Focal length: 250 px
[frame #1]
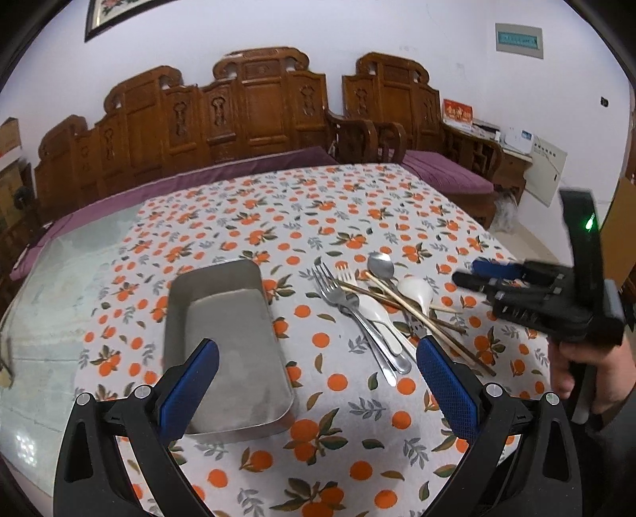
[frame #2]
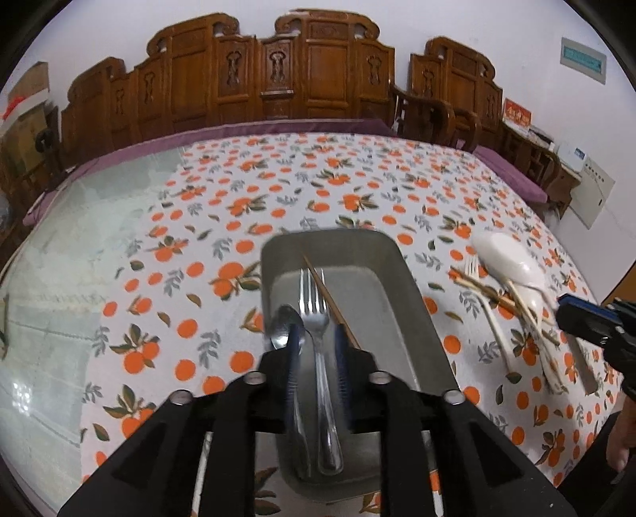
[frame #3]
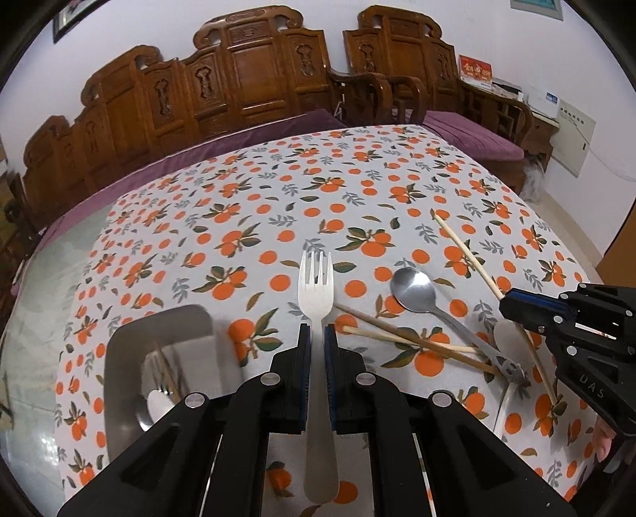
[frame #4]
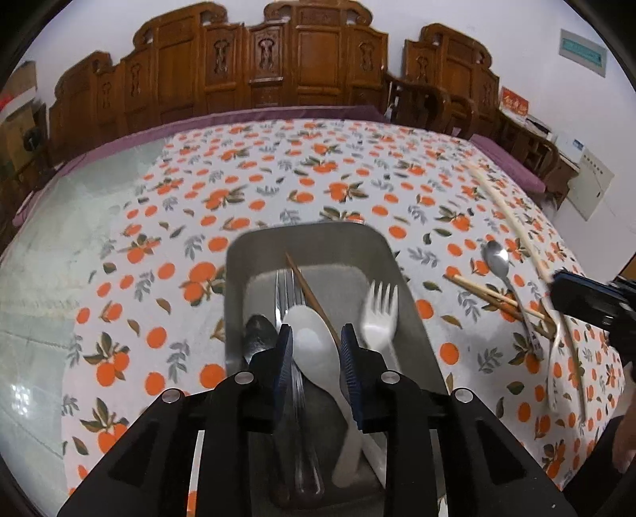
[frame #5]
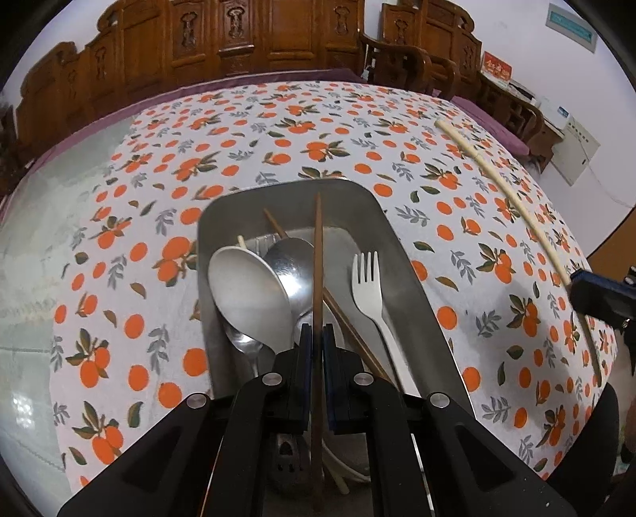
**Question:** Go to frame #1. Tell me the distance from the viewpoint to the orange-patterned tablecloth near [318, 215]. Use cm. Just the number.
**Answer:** 49.3

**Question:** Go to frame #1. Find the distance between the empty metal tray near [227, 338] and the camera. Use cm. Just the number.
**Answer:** 27.7

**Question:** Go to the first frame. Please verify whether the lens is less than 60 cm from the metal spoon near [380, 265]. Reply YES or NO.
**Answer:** YES

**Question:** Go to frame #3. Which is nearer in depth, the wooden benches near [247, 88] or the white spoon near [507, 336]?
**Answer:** white spoon

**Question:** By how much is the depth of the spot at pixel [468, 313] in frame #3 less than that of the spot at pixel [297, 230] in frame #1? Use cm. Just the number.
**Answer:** 24.1

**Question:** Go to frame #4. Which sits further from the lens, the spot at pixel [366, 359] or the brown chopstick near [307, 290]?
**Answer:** brown chopstick near [307, 290]

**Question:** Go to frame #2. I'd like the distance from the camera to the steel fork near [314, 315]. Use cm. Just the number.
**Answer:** 22.0

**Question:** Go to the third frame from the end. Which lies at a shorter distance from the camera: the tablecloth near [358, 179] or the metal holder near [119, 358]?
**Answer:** metal holder

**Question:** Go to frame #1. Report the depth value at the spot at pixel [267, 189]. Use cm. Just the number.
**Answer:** 59.0

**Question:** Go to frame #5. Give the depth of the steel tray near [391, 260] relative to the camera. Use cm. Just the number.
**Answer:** 16.1

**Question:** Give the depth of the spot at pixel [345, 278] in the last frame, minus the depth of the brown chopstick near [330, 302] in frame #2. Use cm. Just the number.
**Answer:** -4.1

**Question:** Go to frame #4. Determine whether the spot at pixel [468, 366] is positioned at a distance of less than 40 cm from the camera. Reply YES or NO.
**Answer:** YES

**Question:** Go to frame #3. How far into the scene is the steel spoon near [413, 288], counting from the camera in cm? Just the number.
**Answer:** 21.9

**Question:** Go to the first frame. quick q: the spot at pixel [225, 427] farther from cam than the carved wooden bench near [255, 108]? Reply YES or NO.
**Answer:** NO

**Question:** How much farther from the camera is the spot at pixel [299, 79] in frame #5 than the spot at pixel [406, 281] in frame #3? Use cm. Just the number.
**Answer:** 53.0

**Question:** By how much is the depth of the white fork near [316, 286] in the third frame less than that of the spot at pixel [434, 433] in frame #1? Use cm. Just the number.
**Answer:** 3.3

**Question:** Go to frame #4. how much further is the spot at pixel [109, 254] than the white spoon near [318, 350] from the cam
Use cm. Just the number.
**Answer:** 6.1

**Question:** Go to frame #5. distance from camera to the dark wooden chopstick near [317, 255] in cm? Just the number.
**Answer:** 15.1

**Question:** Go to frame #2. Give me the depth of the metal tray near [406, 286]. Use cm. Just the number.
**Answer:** 20.2

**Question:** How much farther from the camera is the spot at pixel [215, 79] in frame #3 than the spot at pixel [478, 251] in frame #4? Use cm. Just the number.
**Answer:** 53.3

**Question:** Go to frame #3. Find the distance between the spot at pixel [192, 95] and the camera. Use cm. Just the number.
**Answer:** 81.5

